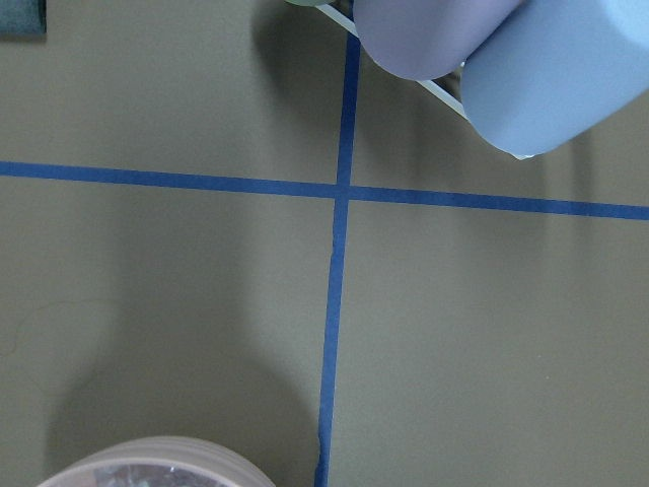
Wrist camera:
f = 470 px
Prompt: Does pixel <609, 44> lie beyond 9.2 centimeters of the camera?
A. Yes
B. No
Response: A

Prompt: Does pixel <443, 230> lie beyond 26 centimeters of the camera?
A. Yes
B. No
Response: A

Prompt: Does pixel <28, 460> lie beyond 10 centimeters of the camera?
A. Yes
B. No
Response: A

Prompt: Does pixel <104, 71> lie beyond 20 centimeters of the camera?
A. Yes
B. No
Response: A

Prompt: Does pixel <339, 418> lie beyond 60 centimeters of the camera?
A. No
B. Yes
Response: A

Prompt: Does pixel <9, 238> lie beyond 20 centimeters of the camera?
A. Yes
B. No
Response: A

